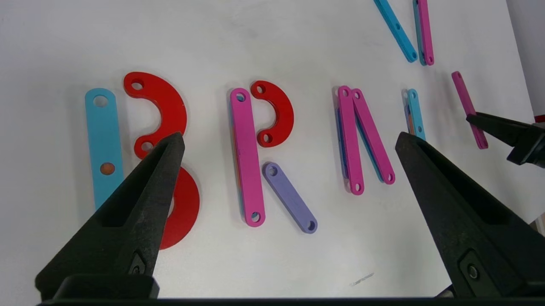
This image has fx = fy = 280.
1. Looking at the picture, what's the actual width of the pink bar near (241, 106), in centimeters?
2.1cm.
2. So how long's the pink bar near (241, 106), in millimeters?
131mm.
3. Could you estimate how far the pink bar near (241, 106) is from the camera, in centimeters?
26.1cm.
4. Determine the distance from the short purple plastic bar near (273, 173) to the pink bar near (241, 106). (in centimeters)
7.4cm.
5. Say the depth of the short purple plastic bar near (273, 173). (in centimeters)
27.8cm.
